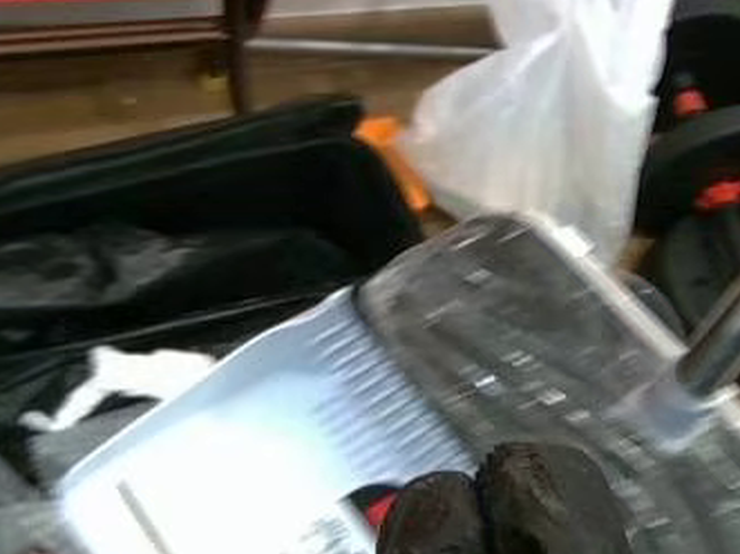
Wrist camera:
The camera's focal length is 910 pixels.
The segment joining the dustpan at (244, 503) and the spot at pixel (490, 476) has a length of 0.303 m.
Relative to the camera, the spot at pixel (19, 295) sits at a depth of 0.559 m.
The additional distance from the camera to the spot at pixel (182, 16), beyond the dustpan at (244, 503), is 0.457 m.
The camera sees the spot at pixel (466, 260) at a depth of 0.380 m.
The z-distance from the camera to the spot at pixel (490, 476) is 0.088 m.
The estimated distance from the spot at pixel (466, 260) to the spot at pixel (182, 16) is 0.544 m.
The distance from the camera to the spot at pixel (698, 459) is 0.334 m.
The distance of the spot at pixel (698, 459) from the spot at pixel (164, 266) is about 0.376 m.
